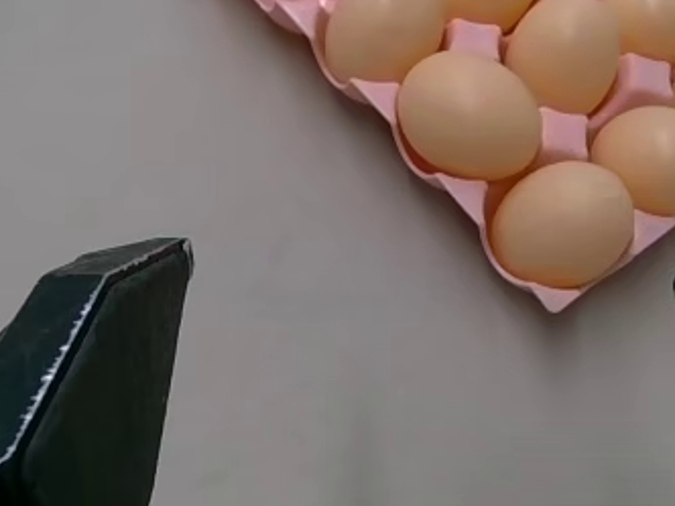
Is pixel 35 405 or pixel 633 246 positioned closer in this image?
pixel 35 405

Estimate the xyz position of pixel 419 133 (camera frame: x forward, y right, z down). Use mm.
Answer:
(260, 27, -39)

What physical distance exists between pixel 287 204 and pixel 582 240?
0.10 m

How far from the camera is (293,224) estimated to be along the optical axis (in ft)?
0.92

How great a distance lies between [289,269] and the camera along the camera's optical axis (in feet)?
0.89

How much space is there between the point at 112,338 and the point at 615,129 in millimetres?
229

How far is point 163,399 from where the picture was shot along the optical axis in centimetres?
9.3

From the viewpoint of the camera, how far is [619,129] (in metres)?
0.27

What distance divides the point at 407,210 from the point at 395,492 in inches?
3.92

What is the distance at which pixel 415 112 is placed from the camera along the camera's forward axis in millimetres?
259

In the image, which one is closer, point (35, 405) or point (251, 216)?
point (35, 405)

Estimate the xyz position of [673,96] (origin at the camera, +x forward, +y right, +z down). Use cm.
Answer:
(27.9, 12.0, -5.6)

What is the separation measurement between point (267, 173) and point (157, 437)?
0.20 meters

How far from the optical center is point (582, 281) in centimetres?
24.6

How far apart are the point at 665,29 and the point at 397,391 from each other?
162mm

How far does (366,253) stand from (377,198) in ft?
0.08

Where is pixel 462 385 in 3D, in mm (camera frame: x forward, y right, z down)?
(254, 40, 41)

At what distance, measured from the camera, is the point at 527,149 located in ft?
0.82

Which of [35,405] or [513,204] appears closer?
[35,405]

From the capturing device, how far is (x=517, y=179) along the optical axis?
0.853 ft

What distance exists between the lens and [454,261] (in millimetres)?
278
